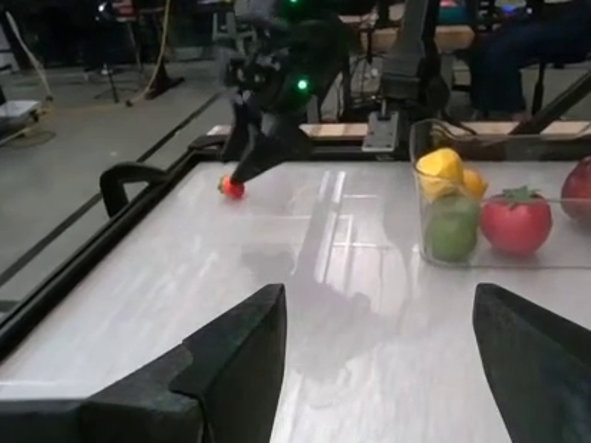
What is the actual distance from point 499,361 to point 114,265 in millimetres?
533

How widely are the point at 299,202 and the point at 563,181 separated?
14.59 inches

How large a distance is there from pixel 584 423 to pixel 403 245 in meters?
0.471

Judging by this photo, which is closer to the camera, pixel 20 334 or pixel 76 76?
pixel 20 334

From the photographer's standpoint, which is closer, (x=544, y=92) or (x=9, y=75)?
(x=544, y=92)

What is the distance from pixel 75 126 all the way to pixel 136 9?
3.960 ft

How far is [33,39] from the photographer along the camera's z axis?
4.963 m

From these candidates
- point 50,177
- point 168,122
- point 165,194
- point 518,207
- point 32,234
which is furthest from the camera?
point 168,122

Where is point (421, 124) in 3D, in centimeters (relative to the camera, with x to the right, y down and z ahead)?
(19.0, -14.7, 68.8)

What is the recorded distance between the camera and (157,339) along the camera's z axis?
0.443 meters

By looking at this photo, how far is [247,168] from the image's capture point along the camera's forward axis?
0.533 meters

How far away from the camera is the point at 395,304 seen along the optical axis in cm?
44.3

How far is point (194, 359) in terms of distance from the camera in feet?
0.231

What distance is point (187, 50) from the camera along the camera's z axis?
4953 millimetres

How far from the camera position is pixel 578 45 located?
2166mm

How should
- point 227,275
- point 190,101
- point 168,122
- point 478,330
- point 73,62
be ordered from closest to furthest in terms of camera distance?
1. point 478,330
2. point 227,275
3. point 168,122
4. point 190,101
5. point 73,62

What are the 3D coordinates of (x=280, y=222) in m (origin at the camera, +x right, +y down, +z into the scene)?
(-0.018, 0.002, 0.604)

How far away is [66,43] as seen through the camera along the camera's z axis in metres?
4.957

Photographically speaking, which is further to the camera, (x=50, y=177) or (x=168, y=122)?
(x=168, y=122)

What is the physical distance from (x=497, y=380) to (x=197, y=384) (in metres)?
0.061

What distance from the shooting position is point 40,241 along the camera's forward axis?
2.417 m

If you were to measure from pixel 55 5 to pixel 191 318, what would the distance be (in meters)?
5.172

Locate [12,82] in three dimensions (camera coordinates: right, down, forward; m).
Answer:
(-2.920, -1.441, 5.075)
